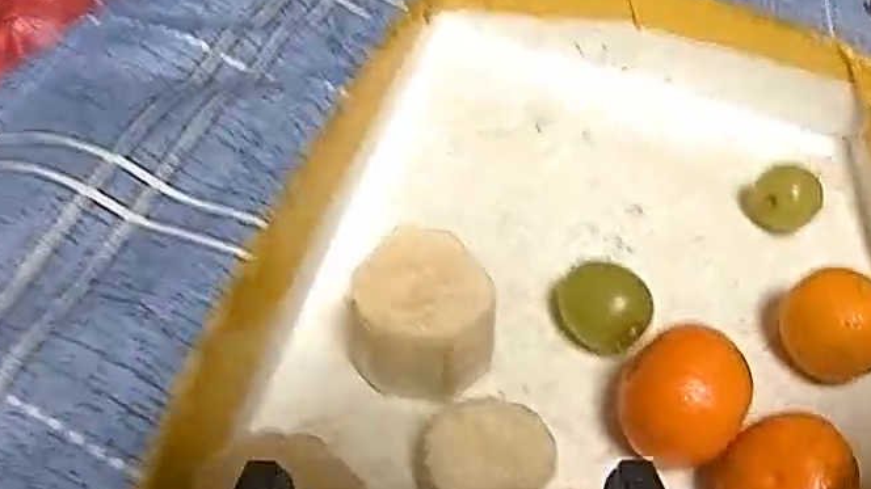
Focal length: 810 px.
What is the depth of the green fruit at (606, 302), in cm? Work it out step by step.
Physical size ≈ 2.4 cm
Endpoints: (570, 339), (635, 274)
Size in the image = √((635 − 570)² + (339 − 274)²) = 92 px
Depth = focal length × physical size / size in the image = 810 × 2.4 / 92 = 21.1 cm
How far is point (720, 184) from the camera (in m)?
0.28
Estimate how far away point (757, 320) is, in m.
0.23
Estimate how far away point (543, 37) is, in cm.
30.5
